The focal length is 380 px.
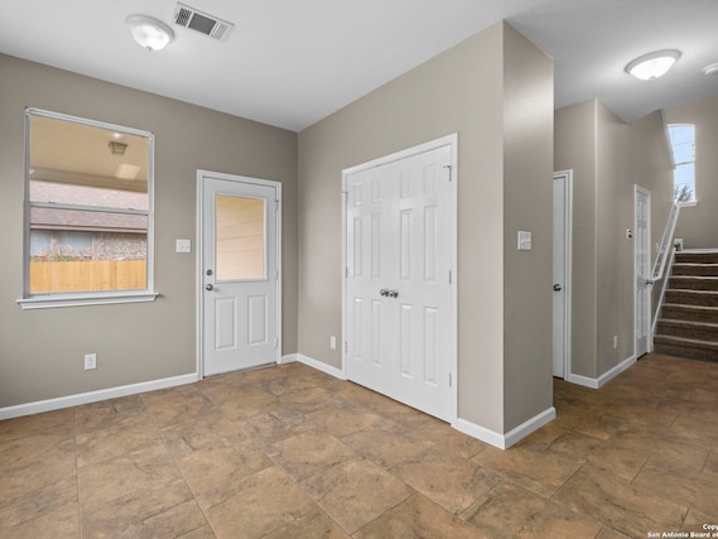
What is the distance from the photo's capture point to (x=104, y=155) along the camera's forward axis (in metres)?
3.25

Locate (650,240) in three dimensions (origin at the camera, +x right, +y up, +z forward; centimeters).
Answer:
(378, 38, 496)

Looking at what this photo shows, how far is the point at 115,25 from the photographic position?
2.48m

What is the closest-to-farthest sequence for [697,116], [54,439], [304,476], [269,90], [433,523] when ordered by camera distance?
1. [433,523]
2. [304,476]
3. [54,439]
4. [269,90]
5. [697,116]

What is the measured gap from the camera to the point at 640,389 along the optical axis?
3.56 metres

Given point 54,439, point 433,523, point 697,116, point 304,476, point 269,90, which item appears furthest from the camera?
point 697,116

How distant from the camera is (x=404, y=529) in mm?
1714

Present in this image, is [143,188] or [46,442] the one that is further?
[143,188]

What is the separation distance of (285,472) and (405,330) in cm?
146

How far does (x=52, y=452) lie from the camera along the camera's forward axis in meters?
2.36

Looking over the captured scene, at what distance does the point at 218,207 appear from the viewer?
3.89 meters

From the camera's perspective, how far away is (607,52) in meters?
2.80

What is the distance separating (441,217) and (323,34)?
153cm

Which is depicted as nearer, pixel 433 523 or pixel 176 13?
pixel 433 523

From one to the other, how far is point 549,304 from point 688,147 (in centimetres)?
742

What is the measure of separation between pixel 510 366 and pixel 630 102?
303 centimetres

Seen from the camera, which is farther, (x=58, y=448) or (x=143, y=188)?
(x=143, y=188)

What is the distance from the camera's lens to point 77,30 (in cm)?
252

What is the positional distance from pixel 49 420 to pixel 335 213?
295cm

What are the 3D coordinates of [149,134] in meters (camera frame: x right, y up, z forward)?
(-1.94, 1.25, 3.44)

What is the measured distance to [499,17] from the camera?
241 cm

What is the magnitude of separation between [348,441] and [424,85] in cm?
270

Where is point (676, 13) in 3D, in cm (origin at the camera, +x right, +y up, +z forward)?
(197, 159, 237)
